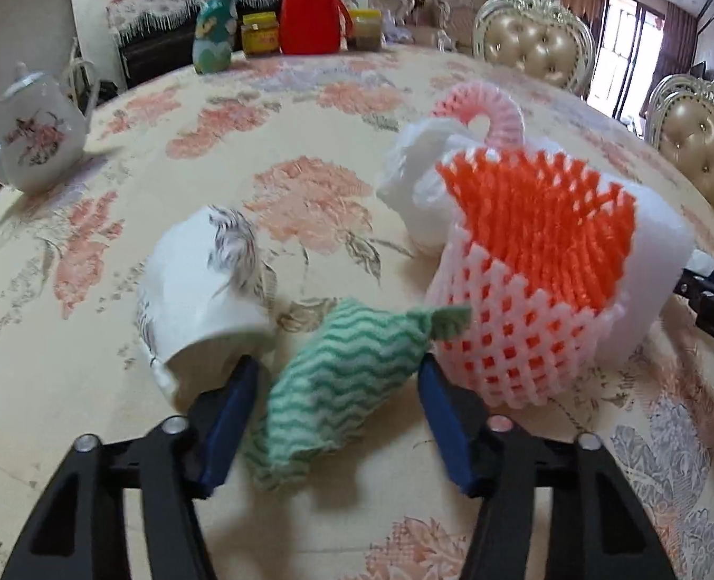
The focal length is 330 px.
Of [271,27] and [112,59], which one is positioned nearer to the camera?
[271,27]

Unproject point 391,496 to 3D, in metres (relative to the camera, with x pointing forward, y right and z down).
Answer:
(0.105, 0.014, 0.078)

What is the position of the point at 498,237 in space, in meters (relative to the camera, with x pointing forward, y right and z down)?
(0.102, 0.048, -0.018)

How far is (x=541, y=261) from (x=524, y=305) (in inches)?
0.63

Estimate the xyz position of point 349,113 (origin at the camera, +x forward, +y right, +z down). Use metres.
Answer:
(0.330, -0.006, -0.200)

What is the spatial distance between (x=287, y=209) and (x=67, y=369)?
174mm

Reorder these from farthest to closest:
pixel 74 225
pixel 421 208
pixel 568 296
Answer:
pixel 74 225 → pixel 421 208 → pixel 568 296

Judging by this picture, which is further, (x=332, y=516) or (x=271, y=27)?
(x=271, y=27)

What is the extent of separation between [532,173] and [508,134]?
0.115 metres

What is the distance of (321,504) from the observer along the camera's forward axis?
0.332ft

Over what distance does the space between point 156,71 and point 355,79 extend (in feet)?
6.067

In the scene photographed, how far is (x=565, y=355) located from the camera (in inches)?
3.67

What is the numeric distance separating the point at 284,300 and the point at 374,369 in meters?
0.074

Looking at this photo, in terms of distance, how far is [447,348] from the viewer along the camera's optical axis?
123mm

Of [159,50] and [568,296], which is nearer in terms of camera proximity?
[568,296]

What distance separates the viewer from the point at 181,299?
0.097m

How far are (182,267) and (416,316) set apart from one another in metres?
0.085

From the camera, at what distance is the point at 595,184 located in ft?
0.289

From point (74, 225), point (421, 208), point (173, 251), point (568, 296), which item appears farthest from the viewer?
point (74, 225)

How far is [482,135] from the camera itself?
0.314m

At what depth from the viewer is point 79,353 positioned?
129 millimetres

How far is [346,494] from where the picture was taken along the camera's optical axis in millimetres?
105

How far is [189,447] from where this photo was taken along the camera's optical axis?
0.068 metres
